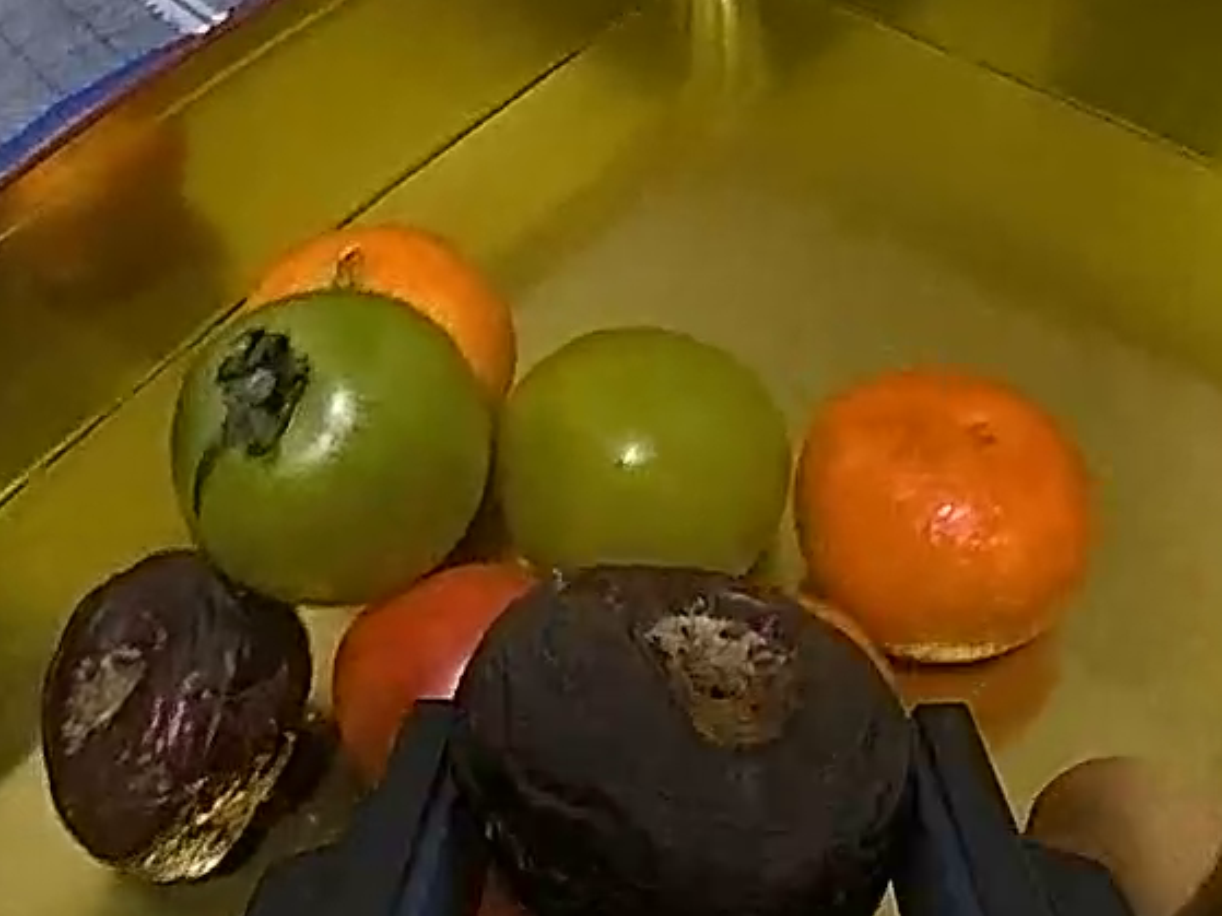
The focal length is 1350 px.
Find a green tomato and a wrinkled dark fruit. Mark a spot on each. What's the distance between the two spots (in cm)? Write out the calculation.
Green tomato: pixel (335, 425), depth ≈ 13.4 cm
Wrinkled dark fruit: pixel (687, 761), depth ≈ 10.1 cm
Offset in the image plane ≈ 4.4 cm
Depth offset = 13.4 - 10.1 = 3.3 cm
Distance = √(offset in the image plane² + depth offset²) = √(4.4² + 3.3²) = 5.5 cm
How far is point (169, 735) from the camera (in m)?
0.14
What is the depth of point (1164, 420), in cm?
19.5
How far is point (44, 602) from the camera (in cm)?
18.2
